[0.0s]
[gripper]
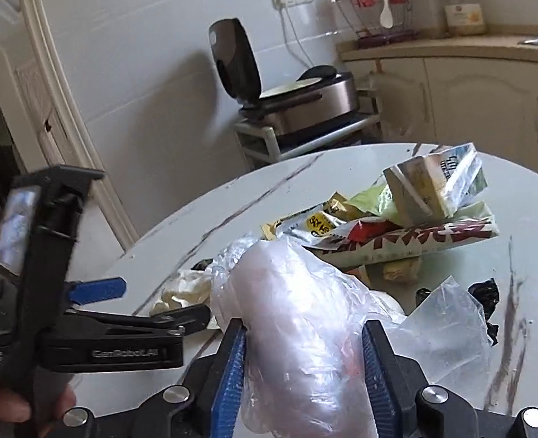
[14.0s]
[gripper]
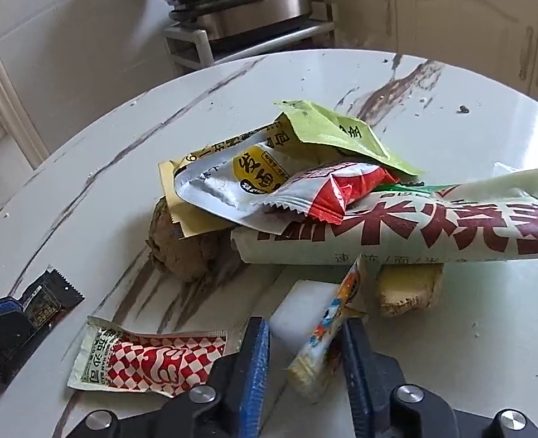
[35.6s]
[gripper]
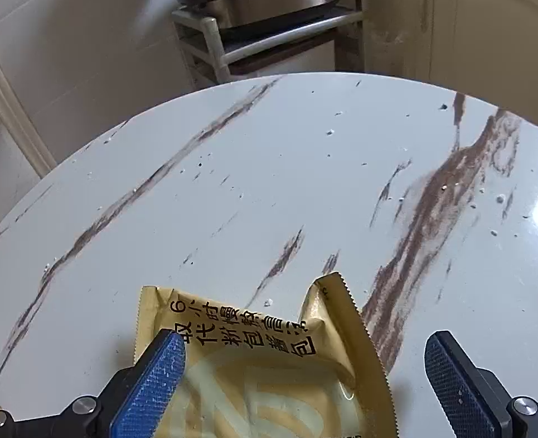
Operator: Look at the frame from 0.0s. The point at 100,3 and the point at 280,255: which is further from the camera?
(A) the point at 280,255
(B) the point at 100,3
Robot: (B)
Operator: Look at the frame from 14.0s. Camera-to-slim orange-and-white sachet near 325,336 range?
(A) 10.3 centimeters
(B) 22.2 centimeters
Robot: (A)
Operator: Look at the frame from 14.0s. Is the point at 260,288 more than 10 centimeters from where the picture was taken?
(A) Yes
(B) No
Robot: (A)
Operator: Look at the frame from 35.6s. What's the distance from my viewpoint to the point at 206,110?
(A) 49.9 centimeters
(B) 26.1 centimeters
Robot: (B)
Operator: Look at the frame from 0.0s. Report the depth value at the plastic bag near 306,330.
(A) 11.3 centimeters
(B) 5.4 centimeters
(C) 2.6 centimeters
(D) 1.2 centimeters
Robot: (A)
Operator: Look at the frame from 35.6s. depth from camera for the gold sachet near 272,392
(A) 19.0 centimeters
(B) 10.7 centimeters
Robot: (B)
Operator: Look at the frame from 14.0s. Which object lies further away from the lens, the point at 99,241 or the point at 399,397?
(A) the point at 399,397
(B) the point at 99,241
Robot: (B)
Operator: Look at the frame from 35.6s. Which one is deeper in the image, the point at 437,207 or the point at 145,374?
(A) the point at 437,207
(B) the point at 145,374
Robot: (A)
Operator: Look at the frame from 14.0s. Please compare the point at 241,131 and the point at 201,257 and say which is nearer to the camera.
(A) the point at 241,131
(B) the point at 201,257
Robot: (B)
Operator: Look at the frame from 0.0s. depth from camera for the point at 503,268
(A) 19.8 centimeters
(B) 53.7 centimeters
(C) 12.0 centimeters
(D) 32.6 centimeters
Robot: (A)
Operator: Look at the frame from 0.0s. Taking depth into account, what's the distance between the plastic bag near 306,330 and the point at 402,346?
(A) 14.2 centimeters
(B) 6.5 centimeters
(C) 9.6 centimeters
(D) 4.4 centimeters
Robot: (D)
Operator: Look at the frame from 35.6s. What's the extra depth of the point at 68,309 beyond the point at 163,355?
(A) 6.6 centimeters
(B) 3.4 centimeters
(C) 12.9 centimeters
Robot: (A)
